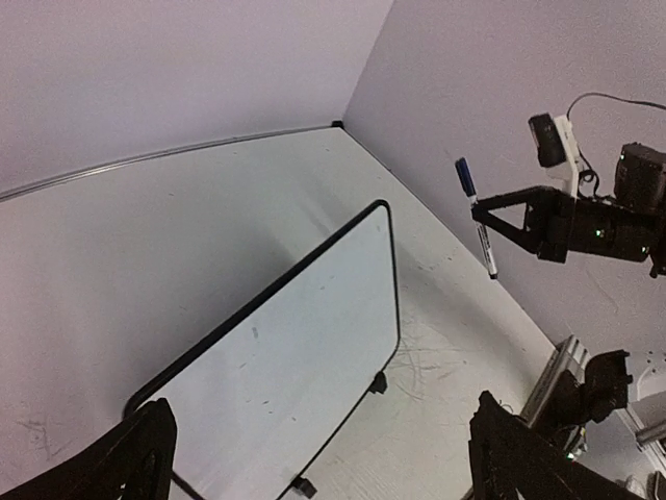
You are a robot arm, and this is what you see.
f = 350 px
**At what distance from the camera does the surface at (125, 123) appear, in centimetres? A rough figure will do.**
52

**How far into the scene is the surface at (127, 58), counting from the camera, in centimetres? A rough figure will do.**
44

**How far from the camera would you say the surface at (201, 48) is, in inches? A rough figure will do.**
20

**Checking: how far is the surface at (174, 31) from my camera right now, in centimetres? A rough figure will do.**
45

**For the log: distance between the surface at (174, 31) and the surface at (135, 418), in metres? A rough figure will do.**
0.56

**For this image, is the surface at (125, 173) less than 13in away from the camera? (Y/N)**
N.

